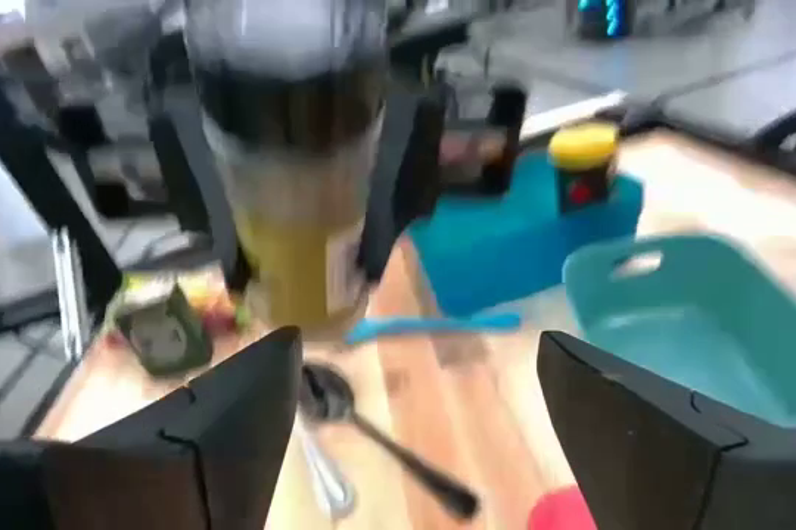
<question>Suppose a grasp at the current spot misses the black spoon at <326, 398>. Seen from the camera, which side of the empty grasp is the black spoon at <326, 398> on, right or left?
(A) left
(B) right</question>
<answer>A</answer>
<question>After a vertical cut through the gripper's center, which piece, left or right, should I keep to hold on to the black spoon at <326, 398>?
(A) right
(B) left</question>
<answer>B</answer>
